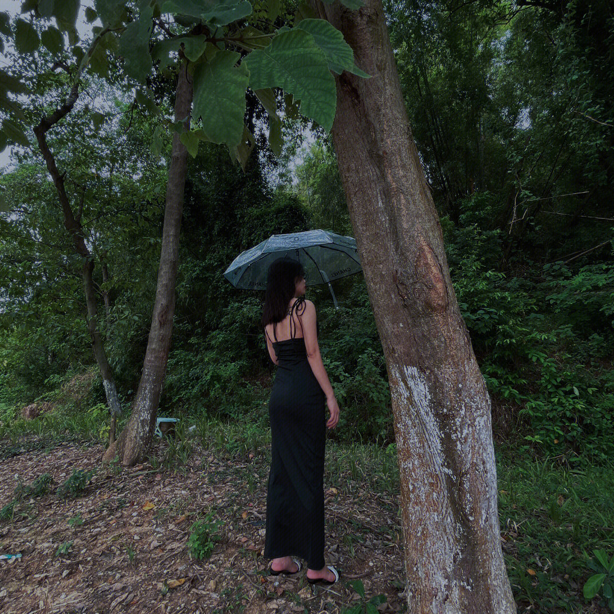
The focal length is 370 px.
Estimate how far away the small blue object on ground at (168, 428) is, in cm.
437.5
